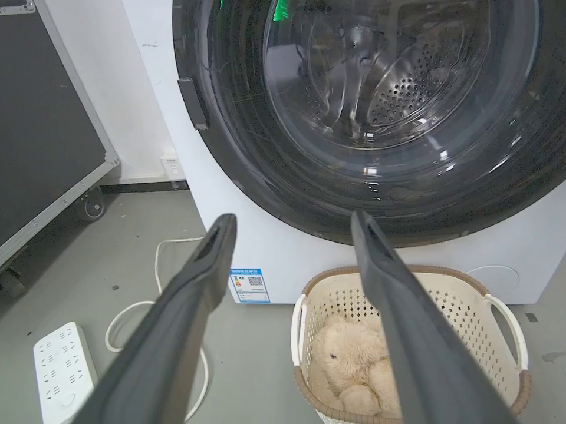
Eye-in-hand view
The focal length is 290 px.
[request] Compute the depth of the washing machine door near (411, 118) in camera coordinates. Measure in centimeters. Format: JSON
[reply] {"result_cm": 38.2}
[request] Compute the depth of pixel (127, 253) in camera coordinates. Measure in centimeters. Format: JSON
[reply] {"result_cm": 91.0}
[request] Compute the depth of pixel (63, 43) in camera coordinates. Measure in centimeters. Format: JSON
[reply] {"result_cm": 90.2}
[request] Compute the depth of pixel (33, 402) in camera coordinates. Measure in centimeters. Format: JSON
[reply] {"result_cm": 57.4}
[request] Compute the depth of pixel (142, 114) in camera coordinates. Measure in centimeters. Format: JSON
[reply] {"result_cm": 100.8}
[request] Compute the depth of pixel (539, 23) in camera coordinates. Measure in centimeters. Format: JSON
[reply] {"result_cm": 26.6}
